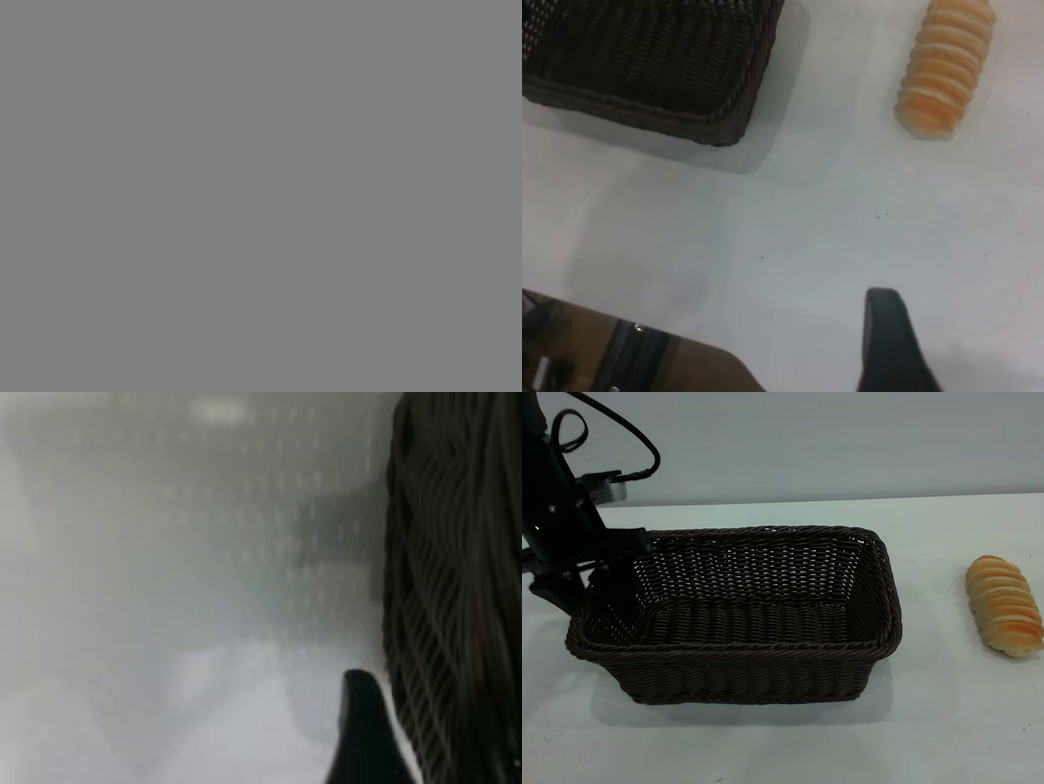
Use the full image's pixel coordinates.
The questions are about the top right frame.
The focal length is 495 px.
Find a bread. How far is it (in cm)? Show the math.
Pixel: (946, 66)
Edge pixels: (911, 54), (978, 77)
Size in the image = sqrt((978 - 911)**2 + (77 - 54)**2) = 71 px
Real size ~ 6.4 cm
Depth = focal length * real size / size in the image = 495 * 6.4 / 71 = 44.6 cm
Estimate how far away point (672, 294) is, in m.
0.468
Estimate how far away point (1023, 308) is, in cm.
41.1
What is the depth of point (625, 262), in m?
0.485
